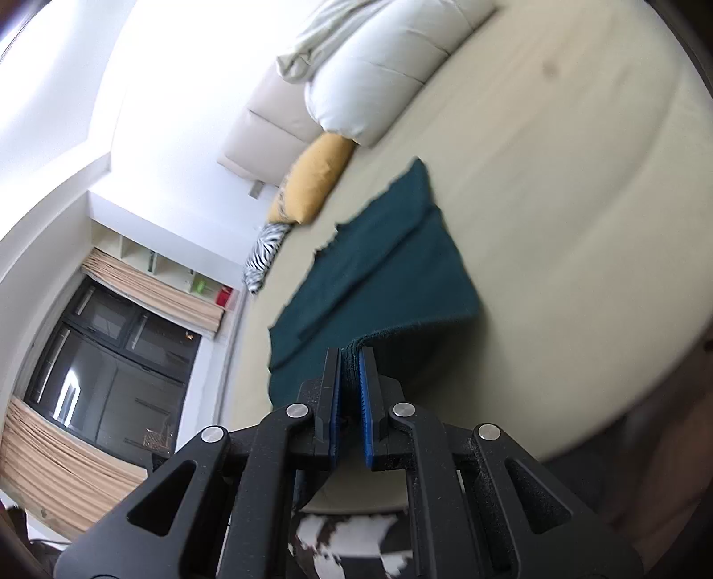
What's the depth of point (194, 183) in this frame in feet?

7.5 feet from the camera.

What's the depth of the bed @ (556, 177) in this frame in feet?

0.7 feet from the camera.

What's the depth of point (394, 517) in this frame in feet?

0.7 feet from the camera.

